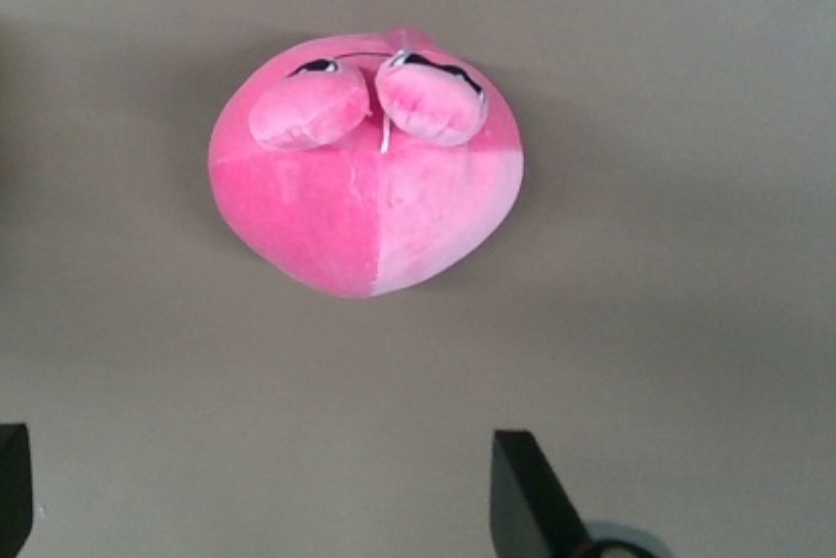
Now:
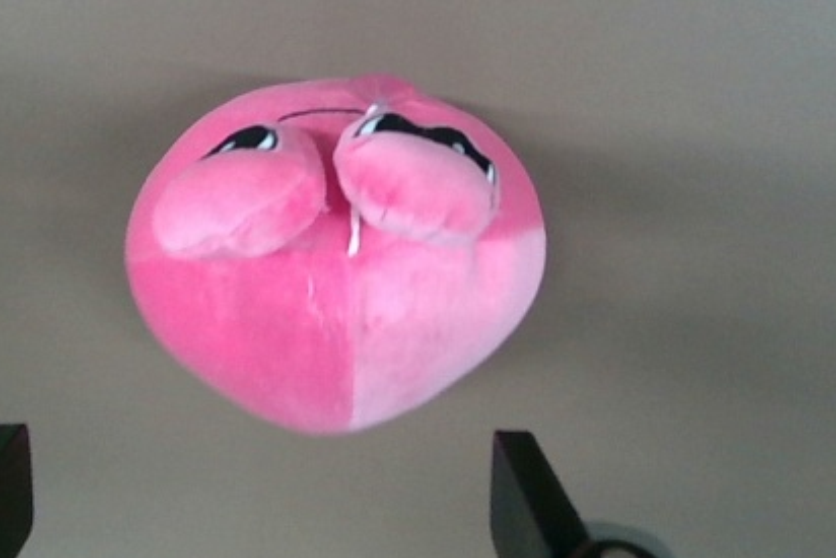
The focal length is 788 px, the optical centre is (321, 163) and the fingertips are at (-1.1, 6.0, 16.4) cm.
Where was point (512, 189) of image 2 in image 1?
[498, 114]
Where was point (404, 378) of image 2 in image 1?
[416, 248]
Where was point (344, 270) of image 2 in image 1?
[377, 163]
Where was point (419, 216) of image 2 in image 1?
[432, 117]
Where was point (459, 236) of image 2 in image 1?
[458, 134]
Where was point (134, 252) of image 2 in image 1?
[218, 157]
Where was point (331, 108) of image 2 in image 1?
[370, 52]
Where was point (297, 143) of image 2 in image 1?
[350, 70]
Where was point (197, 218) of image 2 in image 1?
[284, 114]
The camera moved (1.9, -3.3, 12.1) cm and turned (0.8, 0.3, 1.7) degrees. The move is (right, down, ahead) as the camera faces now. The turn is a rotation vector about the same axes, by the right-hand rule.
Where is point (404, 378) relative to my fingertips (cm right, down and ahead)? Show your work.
In image 1: (416, 248)
Lens distortion: small
Corrected for the turn = (416, 248) rotated by (-0.8, -0.3, -1.7) degrees = (415, 256)
Parallax in y = 256 − 378 = -122 px
Pixels from centre = 256 − 163 = 93 px
Depth = (focal length × move down − pixels from centre × move ahead) / parallax = (788 × (-3.3) − 93 × 12.1) / (-122) = (-2600.4 − 1125.3) / (-122) = -3725.7 / (-122) = 30.5 cm
Right of the camera = (x − centre x) × depth / focal length = (404 − 321) × 30.5 / 788 = 3.2 cm
Down from the camera = (y − centre y) × depth / focal length = (378 − 163) × 30.5 / 788 = 8.3 cm
Offset = (right, down, depth) − fingertips = (3.2, 8.3, 30.5) − (-1.1, 6.0, 16.4) = (4.3, 2.3, 14.1) cm
Is that point where the fingertips would close? no
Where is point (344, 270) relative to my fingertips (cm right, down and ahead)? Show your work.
In image 1: (377, 163)
Lens distortion: small
Corrected for the turn = (377, 163) rotated by (-0.8, -0.3, -1.7) degrees = (373, 172)
Parallax in y = 172 − 270 = -98 px
Pixels from centre = 172 − 163 = 9 px
Depth = (focal length × move down − pixels from centre × move ahead) / parallax = (788 × (-3.3) − 9 × 12.1) / (-98) = (-2600.4 − 108.9) / (-98) = -2709.3 / (-98) = 27.6 cm
Right of the camera = (x − centre x) × depth / focal length = (344 − 321) × 27.6 / 788 = 0.8 cm
Down from the camera = (y − centre y) × depth / focal length = (270 − 163) × 27.6 / 788 = 3.7 cm
Offset = (right, down, depth) − fingertips = (0.8, 3.7, 27.6) − (-1.1, 6.0, 16.4) = (1.9, -2.3, 11.2) cm
Is that point where the fingertips would close? no
